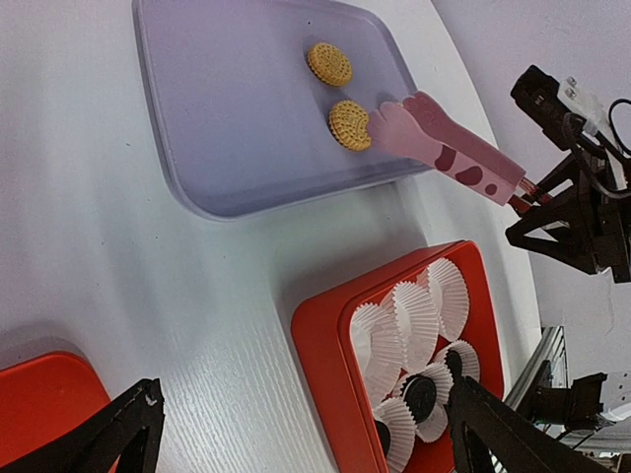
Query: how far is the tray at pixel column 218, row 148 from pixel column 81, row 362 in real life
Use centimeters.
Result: Approximately 16.4 centimeters.
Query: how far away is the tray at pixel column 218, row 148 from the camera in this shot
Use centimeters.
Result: Its depth is about 22.4 centimeters.
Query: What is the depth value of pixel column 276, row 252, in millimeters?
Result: Roughly 237 millimeters.
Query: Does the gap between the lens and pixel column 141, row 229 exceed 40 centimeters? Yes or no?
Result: No.
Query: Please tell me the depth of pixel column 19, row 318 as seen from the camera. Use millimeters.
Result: 135 millimeters.
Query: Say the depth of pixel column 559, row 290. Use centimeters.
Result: Its depth is about 51.3 centimeters.
